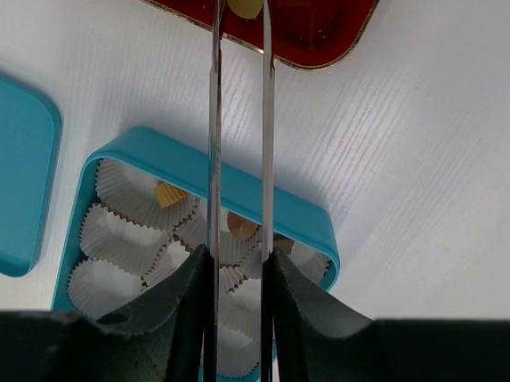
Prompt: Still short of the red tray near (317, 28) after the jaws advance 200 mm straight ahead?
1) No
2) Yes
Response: 1

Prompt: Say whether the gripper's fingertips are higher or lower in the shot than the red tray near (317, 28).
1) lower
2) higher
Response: 1

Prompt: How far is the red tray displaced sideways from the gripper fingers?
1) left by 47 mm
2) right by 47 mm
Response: 2

